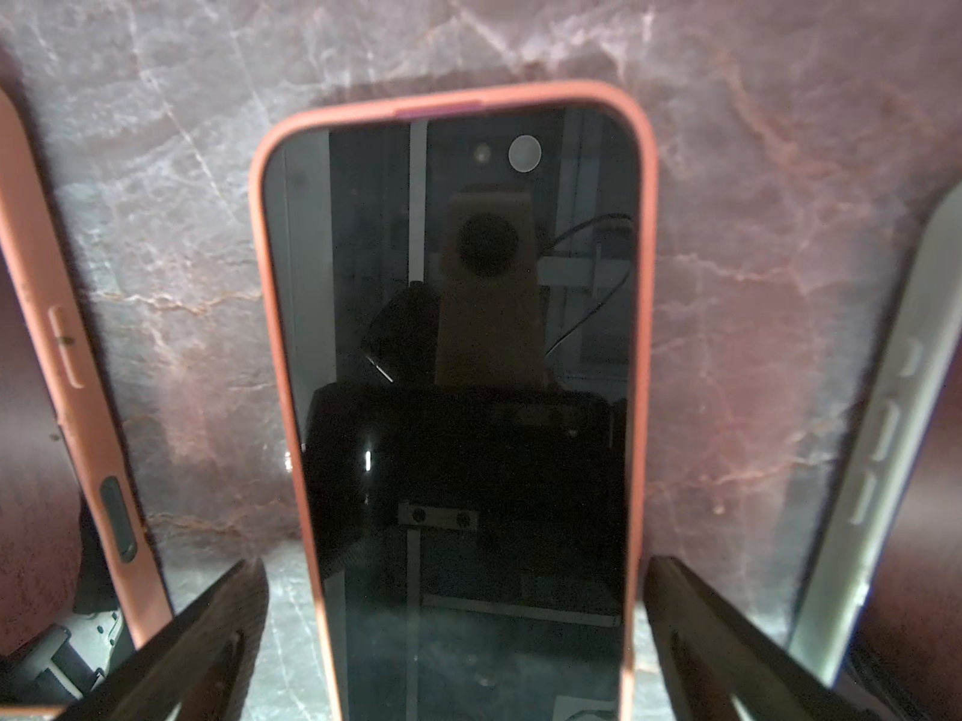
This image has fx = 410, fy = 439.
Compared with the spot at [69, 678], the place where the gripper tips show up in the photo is higher.
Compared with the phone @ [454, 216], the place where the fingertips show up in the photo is lower.
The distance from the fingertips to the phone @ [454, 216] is 3 inches.
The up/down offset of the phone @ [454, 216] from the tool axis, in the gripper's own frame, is 3 inches up.
